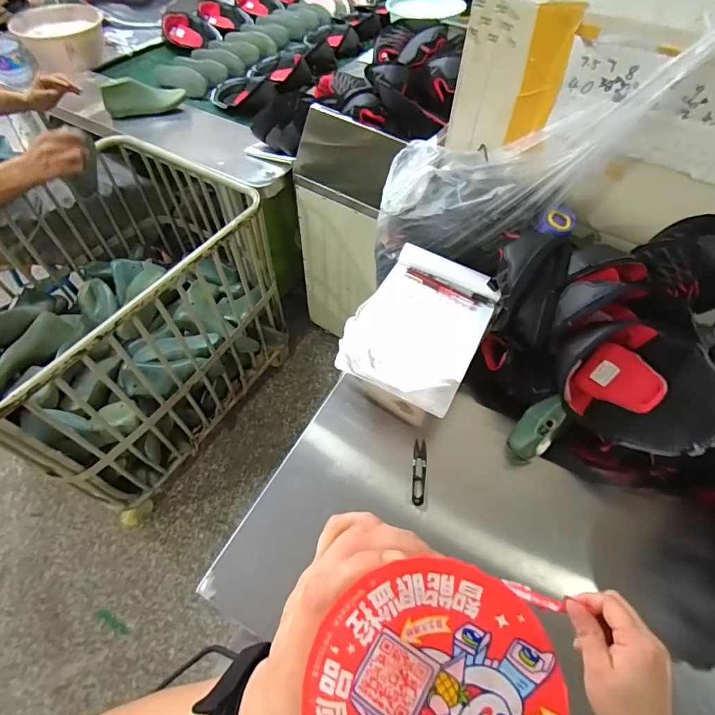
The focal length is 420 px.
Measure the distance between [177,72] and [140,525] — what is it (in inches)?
58.96

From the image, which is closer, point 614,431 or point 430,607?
point 430,607

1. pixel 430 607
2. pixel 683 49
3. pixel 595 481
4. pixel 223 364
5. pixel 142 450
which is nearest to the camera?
pixel 430 607

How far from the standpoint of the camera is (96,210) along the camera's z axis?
1280mm

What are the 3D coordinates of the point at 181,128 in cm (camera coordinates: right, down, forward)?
(-57.9, -75.6, 135.0)

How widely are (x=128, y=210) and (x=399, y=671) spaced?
5.096ft

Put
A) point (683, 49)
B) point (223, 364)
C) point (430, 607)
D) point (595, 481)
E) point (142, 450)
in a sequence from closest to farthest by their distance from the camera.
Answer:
point (430, 607)
point (683, 49)
point (595, 481)
point (142, 450)
point (223, 364)

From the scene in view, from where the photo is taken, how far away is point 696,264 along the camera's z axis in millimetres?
626

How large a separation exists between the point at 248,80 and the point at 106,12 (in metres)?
0.880

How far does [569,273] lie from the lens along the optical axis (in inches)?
24.87

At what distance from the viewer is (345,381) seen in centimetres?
74.7

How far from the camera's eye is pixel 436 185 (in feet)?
2.459

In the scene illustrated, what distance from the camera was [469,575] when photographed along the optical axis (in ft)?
0.519

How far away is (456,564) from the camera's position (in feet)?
0.524

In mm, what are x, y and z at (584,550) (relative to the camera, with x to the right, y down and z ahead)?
(326, 278, 613)

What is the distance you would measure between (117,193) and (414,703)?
5.015 feet

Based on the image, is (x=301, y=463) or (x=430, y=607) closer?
(x=430, y=607)

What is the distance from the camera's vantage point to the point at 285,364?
166.2 cm

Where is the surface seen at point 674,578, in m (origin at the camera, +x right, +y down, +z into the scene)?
(0.466, 0.325, 0.629)

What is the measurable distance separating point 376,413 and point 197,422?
0.747m

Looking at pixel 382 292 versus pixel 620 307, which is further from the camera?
pixel 382 292

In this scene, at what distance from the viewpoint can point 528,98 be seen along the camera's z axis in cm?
66.4

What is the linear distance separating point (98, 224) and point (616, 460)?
4.980 ft
